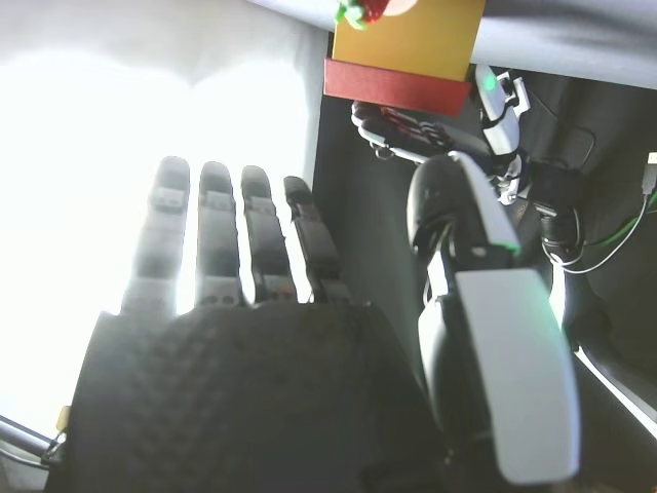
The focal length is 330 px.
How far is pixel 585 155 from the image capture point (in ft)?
2.346
